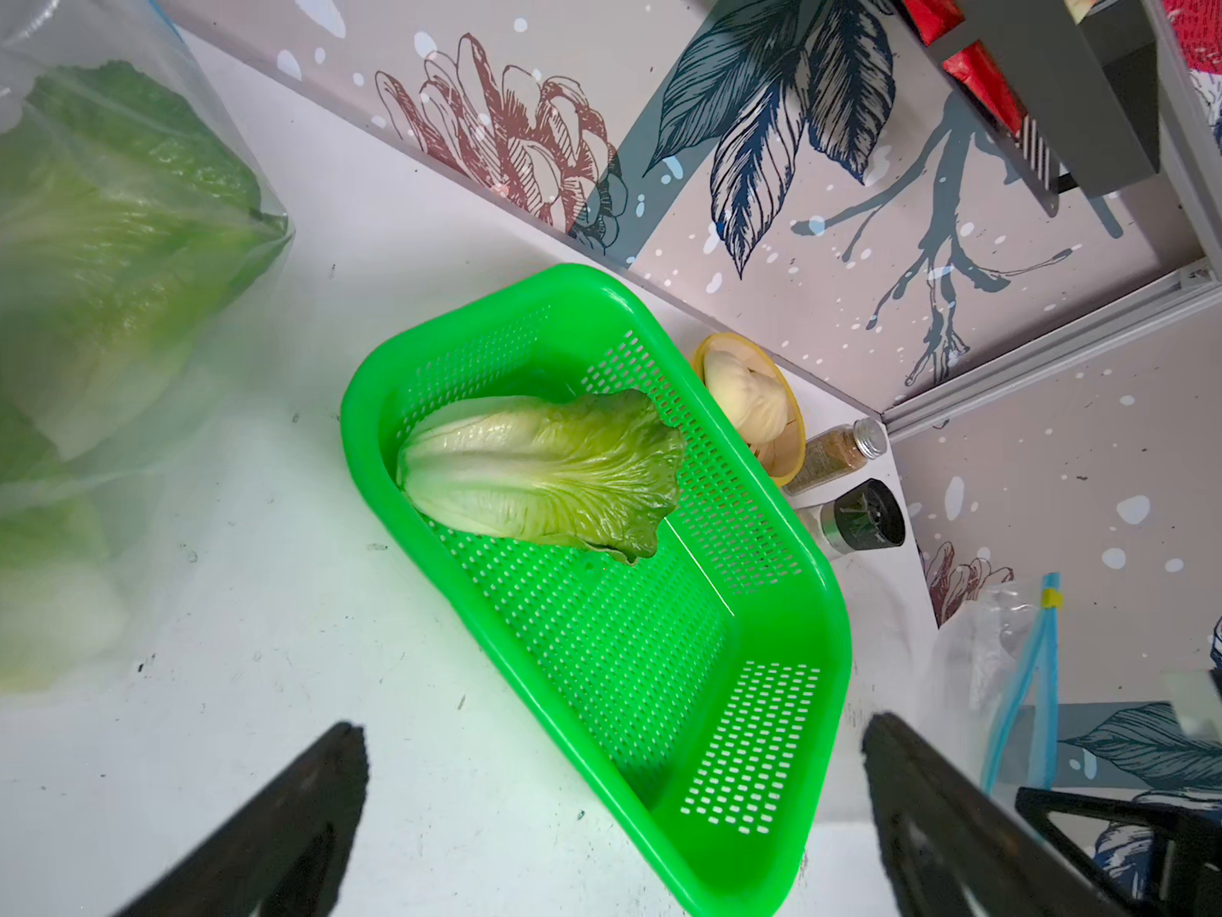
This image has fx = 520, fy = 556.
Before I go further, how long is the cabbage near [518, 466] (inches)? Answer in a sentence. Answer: The physical length of the cabbage near [518, 466] comes to roughly 6.8 inches.
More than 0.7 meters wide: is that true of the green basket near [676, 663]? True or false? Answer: false
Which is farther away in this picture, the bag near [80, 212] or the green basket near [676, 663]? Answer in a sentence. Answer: Between the bag near [80, 212] and the green basket near [676, 663], the greater distance from the camera belongs to the green basket.
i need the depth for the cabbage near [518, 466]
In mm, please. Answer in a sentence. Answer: The distance between the lens and the cabbage near [518, 466] is 305 millimeters.
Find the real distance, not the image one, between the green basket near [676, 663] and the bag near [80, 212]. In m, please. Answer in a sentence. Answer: In the real scene, the green basket near [676, 663] and the bag near [80, 212] are separated by 0.438 meters, point to point.
